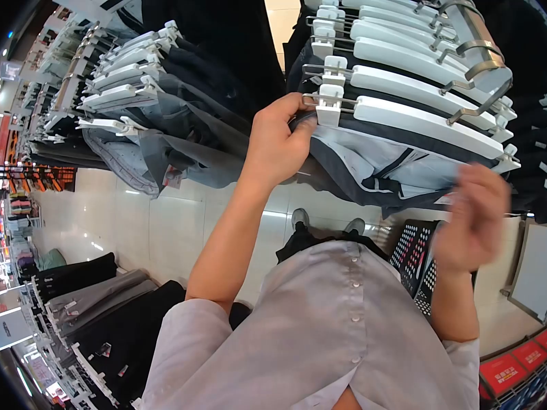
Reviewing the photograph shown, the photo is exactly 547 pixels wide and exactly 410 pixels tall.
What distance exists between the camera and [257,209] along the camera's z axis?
0.245m

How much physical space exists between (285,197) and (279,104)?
1153mm

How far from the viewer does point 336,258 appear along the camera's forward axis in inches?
14.75

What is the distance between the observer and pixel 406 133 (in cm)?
19.5

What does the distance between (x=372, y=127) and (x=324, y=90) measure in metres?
0.069

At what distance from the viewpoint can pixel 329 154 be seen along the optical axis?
0.889ft

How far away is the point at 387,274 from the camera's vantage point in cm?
32.5

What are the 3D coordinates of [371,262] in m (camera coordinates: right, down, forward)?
(0.185, 0.109, 0.360)

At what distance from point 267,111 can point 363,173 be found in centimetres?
21.7

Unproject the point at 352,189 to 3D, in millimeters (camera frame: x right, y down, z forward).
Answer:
(121, -24, 307)

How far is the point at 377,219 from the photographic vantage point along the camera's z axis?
124.4cm

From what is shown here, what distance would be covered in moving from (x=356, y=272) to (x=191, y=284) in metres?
0.270

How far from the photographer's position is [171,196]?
1.581m

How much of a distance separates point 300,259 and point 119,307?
1.497 m

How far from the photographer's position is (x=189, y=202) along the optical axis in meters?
1.533

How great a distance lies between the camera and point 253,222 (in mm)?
253

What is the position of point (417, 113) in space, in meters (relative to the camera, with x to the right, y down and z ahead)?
(0.134, -0.086, 0.150)
